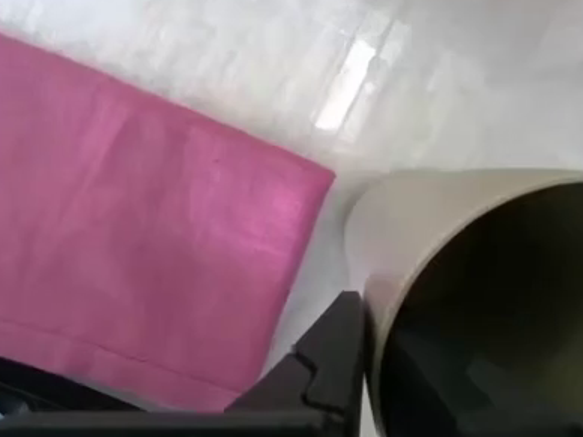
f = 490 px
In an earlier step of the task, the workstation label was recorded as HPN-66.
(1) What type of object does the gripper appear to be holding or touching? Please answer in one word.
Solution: Cup
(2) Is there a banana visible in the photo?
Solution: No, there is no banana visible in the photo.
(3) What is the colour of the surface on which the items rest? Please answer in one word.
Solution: White
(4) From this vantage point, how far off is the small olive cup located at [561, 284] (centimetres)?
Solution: 13.8 centimeters
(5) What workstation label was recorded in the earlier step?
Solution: The recorded workstation label was HPN-66.
